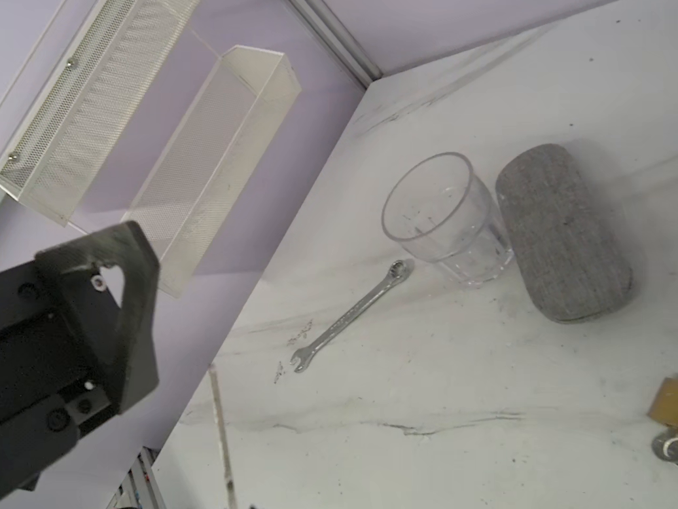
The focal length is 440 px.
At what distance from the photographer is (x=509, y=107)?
0.535 metres

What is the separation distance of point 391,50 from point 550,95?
1.123ft

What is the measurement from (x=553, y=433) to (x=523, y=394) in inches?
1.27

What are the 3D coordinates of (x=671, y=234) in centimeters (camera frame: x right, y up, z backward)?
(21.5, 1.0, -35.8)

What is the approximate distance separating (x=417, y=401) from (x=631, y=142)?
10.06 inches

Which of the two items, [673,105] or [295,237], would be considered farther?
[295,237]

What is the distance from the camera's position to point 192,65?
2.119ft

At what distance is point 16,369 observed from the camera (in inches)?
5.24

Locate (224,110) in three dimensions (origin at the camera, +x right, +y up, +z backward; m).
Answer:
(-0.174, 0.201, -0.651)

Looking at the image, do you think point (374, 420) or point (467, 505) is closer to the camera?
point (467, 505)

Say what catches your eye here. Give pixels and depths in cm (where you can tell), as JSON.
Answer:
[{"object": "clear glass", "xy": [444, 225]}, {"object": "grey oval case", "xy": [567, 232], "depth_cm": 36.4}, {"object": "wrench", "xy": [353, 313], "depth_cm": 52.0}]

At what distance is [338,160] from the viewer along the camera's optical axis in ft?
2.442

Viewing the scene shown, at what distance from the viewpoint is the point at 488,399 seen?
370mm

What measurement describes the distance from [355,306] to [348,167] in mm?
258

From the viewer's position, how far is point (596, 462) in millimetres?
308

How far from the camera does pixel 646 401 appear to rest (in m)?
0.312

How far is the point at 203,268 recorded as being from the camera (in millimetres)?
701

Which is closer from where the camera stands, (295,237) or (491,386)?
(491,386)
